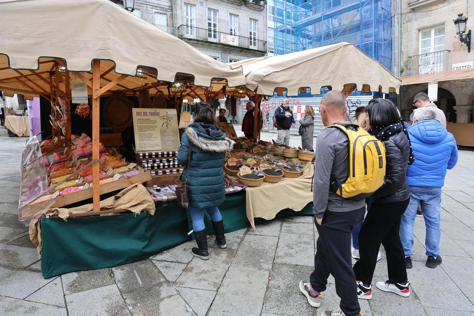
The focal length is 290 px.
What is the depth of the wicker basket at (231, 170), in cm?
446.9
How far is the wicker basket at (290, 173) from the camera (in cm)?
463.7
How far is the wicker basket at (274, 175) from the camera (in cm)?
436.3
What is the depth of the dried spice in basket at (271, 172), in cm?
452.7
